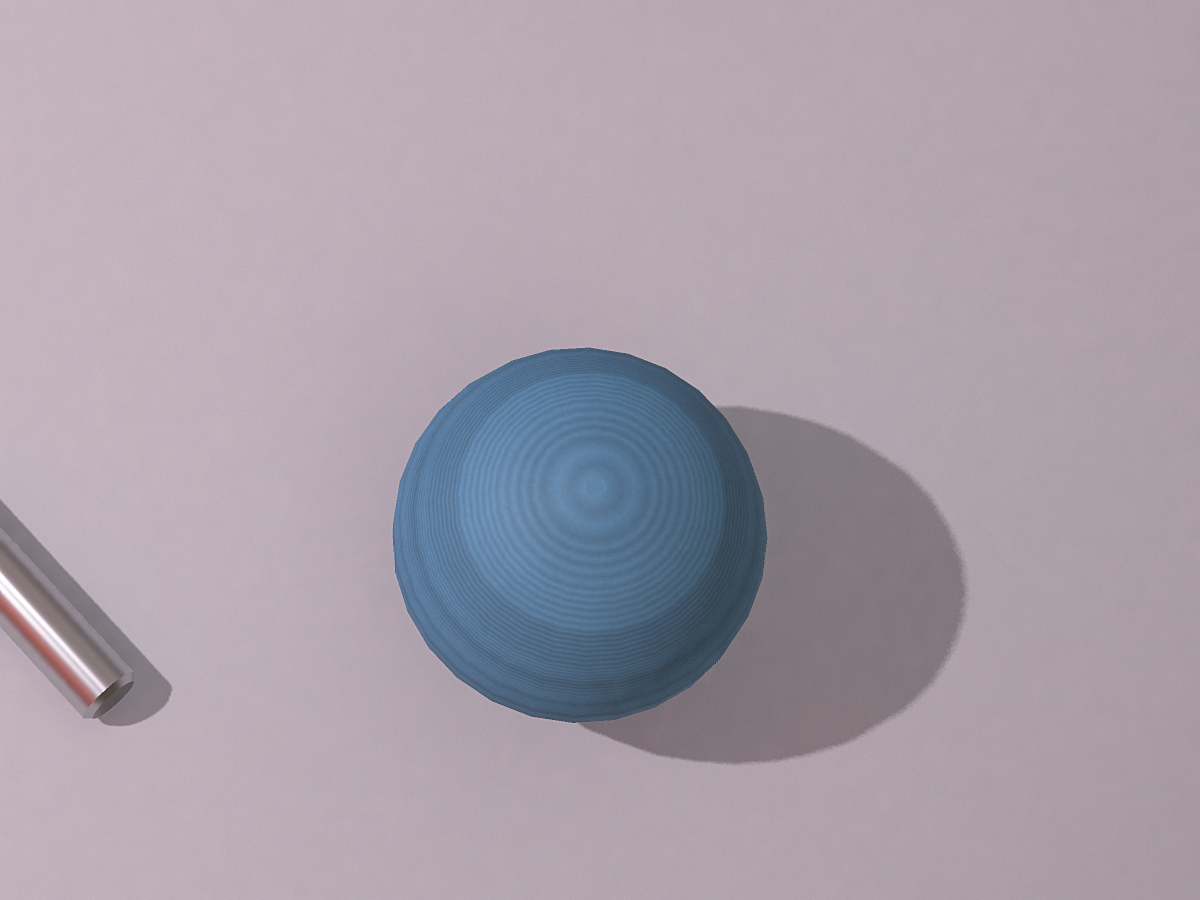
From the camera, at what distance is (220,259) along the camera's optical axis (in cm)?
50.0

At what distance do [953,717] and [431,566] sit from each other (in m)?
0.096

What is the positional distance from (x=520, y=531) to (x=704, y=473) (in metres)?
0.029

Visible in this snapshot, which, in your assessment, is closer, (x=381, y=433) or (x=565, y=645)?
(x=565, y=645)

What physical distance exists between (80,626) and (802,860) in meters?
0.119

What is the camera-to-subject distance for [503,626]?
44.1 cm

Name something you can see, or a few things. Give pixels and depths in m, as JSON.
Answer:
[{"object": "ball", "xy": [579, 535], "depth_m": 0.435}]

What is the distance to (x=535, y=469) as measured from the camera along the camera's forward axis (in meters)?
0.438

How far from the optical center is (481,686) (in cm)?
45.4

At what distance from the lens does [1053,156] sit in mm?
518

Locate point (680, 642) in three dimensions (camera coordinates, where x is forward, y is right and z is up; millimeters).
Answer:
(444, 12, -28)

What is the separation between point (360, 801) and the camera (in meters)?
0.478

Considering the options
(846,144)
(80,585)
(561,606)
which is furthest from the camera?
(846,144)

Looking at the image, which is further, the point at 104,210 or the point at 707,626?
the point at 104,210

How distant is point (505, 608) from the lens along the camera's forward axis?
43.9 cm

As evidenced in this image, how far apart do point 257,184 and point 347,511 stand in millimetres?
58

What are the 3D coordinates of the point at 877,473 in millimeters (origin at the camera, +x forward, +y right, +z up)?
(500, 45, -4)

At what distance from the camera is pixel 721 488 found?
44.6 centimetres
